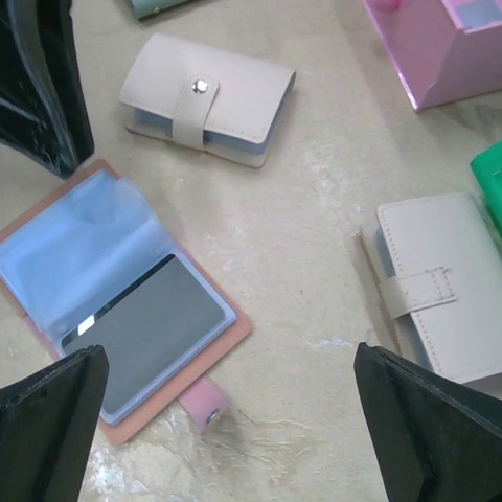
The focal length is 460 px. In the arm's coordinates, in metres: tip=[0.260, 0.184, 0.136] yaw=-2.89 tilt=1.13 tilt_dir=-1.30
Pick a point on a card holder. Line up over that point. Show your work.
Card holder: pixel (205, 93)
Spot straight below the gripper: (240, 401)
Offset right in the image: about -0.020 m
Offset up in the image: about 0.189 m
Image right, in the arm's axes = (cos(yaw), sin(yaw)) = (cos(-2.89), sin(-2.89)) = (-0.969, -0.249)
Image up, in the arm's axes = (-sin(yaw), cos(yaw)) = (0.249, -0.969)
Move = offset right * image right + offset up * image up = -0.020 * (-0.969, -0.249) + 0.189 * (0.249, -0.969) = (0.066, -0.178) m
New position = tip + move = (0.260, 0.184) + (0.066, -0.178) = (0.326, 0.006) m
Length of the move = sqrt(0.066^2 + (-0.178)^2) = 0.190 m
Already lined up (within 0.02 m)? 0.190 >= 0.02, so no
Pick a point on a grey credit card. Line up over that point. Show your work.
Grey credit card: pixel (165, 318)
Spot straight below the gripper: (240, 401)
Offset right in the image: about -0.043 m
Offset up in the image: about 0.046 m
Image right, in the arm's axes = (cos(yaw), sin(yaw)) = (cos(-2.89), sin(-2.89)) = (-0.969, -0.249)
Image up, in the arm's axes = (-sin(yaw), cos(yaw)) = (0.249, -0.969)
Move = offset right * image right + offset up * image up = -0.043 * (-0.969, -0.249) + 0.046 * (0.249, -0.969) = (0.053, -0.034) m
New position = tip + move = (0.260, 0.184) + (0.053, -0.034) = (0.313, 0.150) m
Length of the move = sqrt(0.053^2 + (-0.034)^2) = 0.063 m
Already lined up (within 0.02 m)? 0.063 >= 0.02, so no
